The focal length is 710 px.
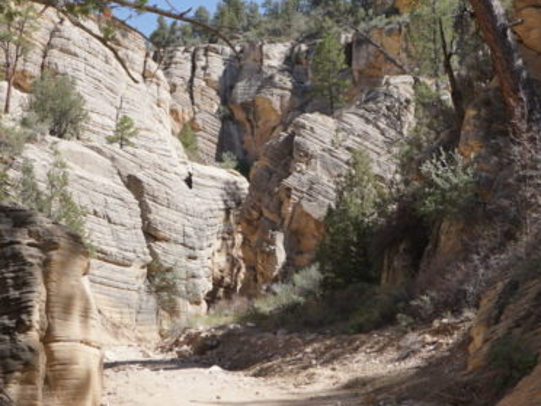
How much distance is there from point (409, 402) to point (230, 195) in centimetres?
3187

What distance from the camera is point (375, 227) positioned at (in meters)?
20.3

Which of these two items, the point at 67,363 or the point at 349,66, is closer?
the point at 67,363

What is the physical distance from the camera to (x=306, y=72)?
2217 inches

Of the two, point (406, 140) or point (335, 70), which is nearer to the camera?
point (406, 140)

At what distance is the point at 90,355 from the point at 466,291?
790cm

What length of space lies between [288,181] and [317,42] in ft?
67.7

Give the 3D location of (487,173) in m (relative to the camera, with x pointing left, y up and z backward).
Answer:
(-4.81, 0.64, -15.72)

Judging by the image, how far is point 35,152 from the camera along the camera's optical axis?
2867 centimetres

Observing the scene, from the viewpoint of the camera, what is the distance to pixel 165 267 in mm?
33462

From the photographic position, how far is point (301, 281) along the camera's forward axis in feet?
76.3

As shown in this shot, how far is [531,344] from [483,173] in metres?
7.93

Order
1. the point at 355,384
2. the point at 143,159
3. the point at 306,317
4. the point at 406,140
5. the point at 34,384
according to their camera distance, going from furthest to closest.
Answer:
the point at 143,159
the point at 406,140
the point at 306,317
the point at 355,384
the point at 34,384

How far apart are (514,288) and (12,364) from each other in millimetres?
6703

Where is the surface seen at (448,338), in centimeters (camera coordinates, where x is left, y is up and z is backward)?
(-302, -229, -1199)

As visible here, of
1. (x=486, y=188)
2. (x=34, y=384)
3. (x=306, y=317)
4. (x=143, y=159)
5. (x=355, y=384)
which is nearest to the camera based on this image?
(x=34, y=384)

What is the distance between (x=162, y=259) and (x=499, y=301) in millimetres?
25269

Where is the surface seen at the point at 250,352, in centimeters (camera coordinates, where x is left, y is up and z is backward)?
(48, -374, -1775)

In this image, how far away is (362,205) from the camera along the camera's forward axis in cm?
2348

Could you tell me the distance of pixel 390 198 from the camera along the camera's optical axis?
2052 cm

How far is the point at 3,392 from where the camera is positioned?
627cm

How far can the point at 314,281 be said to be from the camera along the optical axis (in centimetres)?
2295

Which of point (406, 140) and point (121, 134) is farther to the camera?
point (121, 134)
